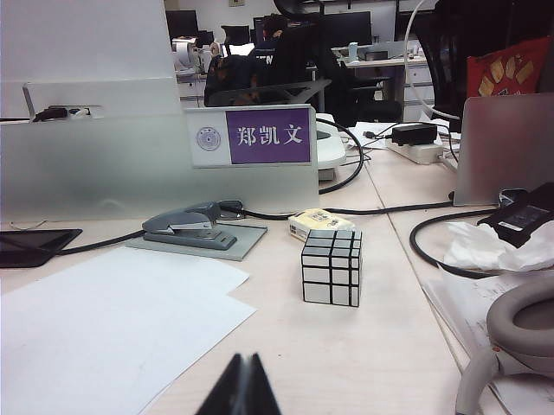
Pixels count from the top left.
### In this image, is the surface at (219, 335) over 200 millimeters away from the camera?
Yes.

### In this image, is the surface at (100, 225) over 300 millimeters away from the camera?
Yes.

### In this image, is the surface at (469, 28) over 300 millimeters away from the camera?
Yes.

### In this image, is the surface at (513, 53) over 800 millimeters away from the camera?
No.

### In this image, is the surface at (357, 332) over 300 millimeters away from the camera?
Yes.

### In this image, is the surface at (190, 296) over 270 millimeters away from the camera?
Yes.

